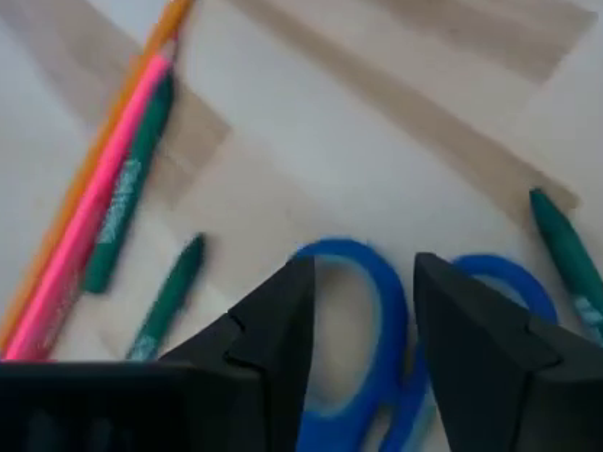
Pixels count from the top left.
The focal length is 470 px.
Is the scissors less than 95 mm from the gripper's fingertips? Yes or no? yes
